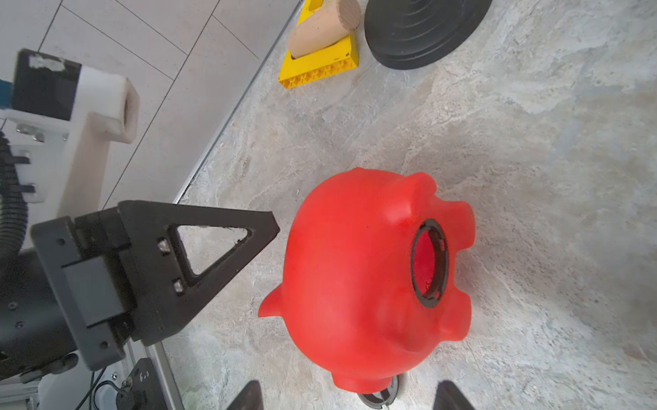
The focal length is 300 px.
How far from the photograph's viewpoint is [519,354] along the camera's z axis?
17.2cm

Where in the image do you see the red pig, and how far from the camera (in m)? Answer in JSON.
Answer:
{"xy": [364, 277], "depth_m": 0.132}

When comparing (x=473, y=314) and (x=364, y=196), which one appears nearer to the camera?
(x=364, y=196)

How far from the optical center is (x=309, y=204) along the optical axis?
0.524 feet

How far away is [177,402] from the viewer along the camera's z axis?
334 millimetres

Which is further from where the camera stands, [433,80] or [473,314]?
[433,80]

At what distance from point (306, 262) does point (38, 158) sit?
0.157 m

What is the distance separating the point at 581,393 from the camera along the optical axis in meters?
0.151

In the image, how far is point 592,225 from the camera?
170mm

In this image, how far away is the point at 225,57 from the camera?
1.538 ft

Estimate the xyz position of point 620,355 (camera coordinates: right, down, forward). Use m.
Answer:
(0.158, 0.075, 0.147)

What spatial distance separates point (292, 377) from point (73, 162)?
0.213 meters

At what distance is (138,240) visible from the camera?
0.154 metres

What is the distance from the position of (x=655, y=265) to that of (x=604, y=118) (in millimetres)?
88

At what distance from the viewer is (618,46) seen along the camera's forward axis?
0.617 ft

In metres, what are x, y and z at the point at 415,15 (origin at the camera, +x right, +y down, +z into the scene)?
(0.078, -0.154, 0.268)

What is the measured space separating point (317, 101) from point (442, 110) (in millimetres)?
143

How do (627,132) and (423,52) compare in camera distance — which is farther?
(423,52)
